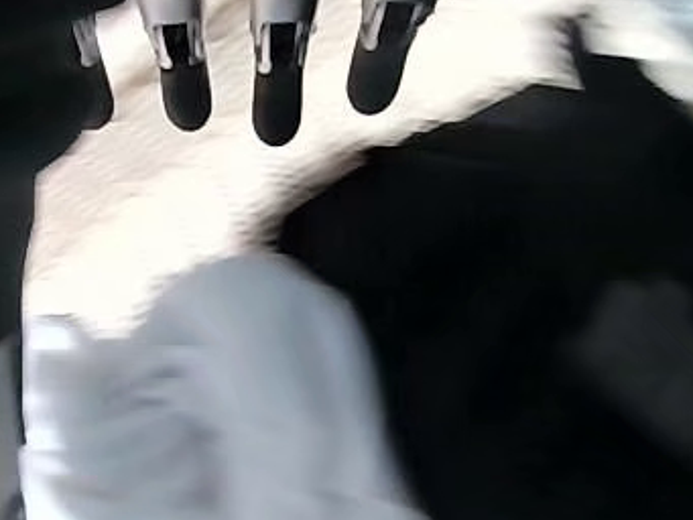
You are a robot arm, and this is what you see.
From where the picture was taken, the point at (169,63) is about fifteen centimetres away.
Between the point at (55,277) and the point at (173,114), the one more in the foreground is the point at (173,114).
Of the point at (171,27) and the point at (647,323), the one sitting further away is the point at (647,323).
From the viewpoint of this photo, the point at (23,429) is eight centimetres away.
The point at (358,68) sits sixteen centimetres from the camera.
